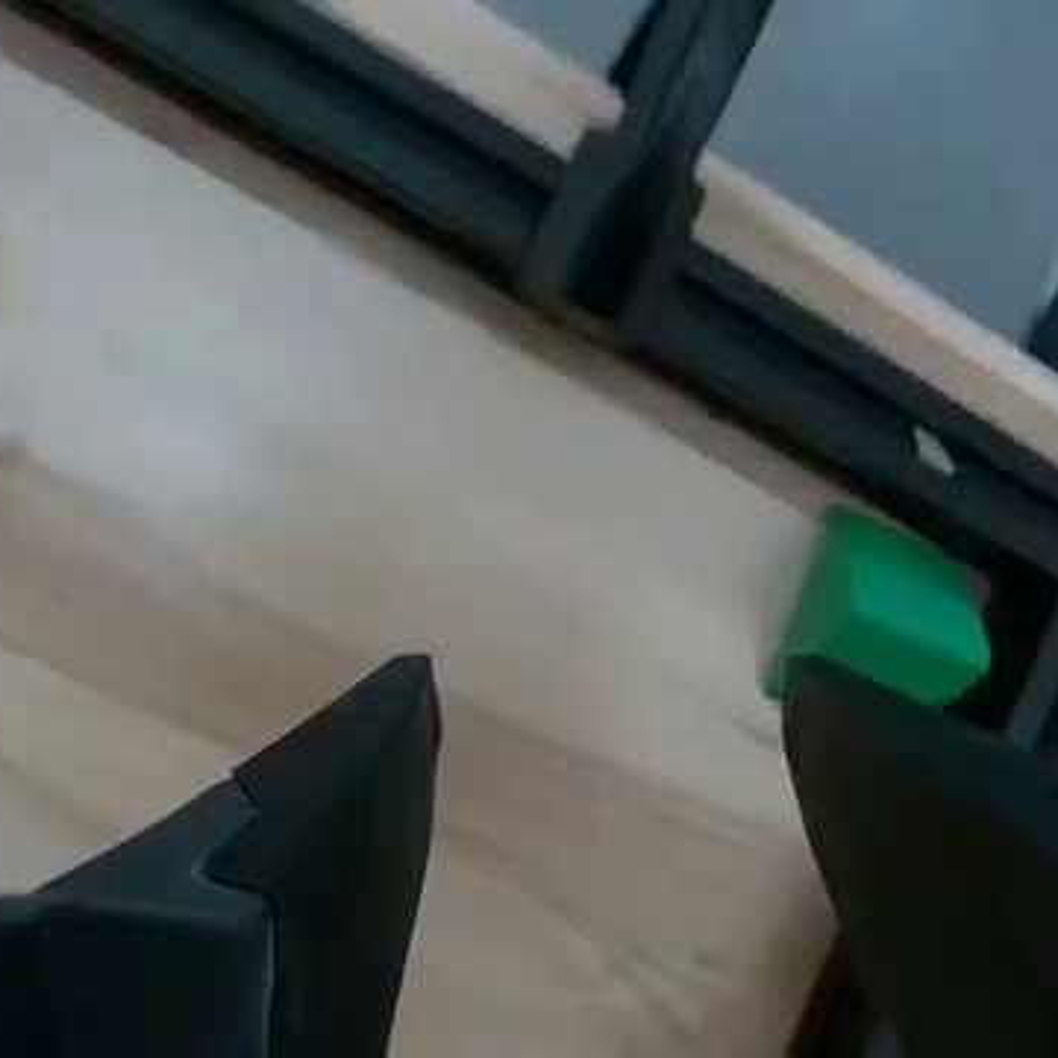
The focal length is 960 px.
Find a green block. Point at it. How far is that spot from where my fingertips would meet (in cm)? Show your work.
Where the fingertips would meet: pixel (628, 698), depth ≈ 10.9 cm
Green block: pixel (889, 621), depth ≈ 17.9 cm
Forward = object depth - fingertip depth = 17.9 - 10.9 = 7.0 cm
Right of the fingertips ≈ 5.6 cm
Down from the fingertips ≈ -0.2 cm
Straight-line distance = √(forward² + right² + down²) = √(7.0² + 5.6² + (-0.2)²) = 9.0 cm
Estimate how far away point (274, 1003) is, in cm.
6.2
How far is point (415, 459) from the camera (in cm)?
17.4
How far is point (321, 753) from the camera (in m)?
0.079
